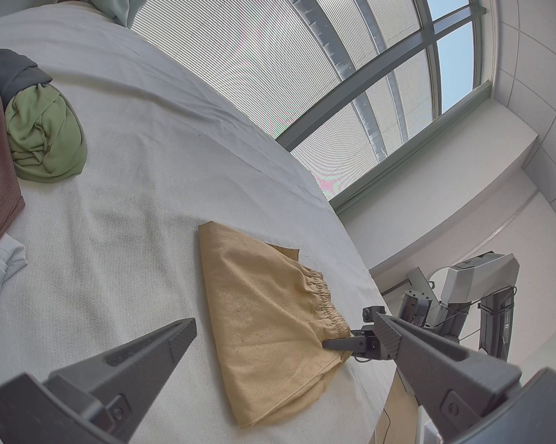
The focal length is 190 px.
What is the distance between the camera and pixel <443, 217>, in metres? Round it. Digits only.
1.51
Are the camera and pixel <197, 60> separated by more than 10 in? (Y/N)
Y
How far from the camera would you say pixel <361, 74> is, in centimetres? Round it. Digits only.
113
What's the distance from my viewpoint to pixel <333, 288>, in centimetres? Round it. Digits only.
49
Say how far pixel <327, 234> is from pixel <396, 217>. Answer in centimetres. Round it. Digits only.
145
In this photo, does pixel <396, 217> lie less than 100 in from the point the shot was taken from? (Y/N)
Y
